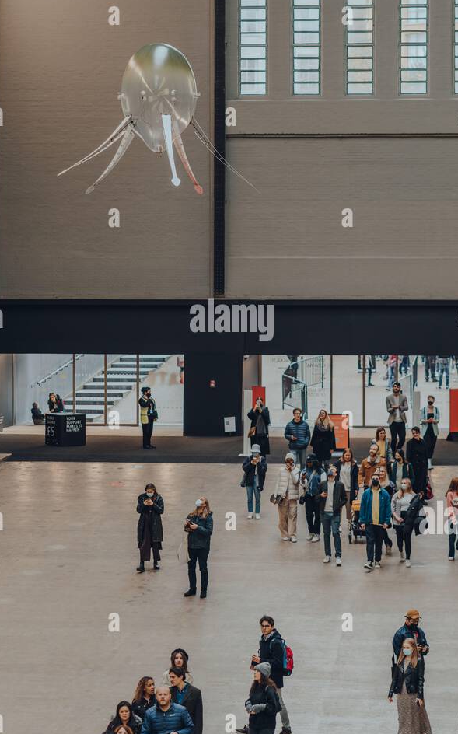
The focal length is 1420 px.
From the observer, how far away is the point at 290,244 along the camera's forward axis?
3591cm

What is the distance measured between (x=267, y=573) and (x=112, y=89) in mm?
16948

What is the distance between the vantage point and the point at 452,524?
2276 centimetres

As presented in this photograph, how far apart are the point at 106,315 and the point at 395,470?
1274 cm

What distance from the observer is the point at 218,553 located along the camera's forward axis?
938 inches

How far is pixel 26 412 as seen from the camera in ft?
127

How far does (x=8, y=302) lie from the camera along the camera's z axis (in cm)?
3597

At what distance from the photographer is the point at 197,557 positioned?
68.6ft

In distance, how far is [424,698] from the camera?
15.7 m

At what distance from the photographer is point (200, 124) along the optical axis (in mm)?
35518

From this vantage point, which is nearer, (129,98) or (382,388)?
(129,98)

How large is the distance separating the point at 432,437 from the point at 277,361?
321 inches

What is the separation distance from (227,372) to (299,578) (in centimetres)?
1421

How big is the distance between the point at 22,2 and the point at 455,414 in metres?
15.2

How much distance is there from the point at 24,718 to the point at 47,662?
2124 mm

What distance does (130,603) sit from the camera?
68.2 feet

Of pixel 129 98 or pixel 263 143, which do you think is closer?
pixel 129 98

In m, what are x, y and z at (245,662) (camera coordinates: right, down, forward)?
(0.21, 3.72, 17.90)

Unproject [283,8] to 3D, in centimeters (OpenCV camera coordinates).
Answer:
(136, -899, 3543)

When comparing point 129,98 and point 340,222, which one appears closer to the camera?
point 129,98

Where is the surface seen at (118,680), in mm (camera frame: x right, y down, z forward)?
(-1337, 3800, 17205)
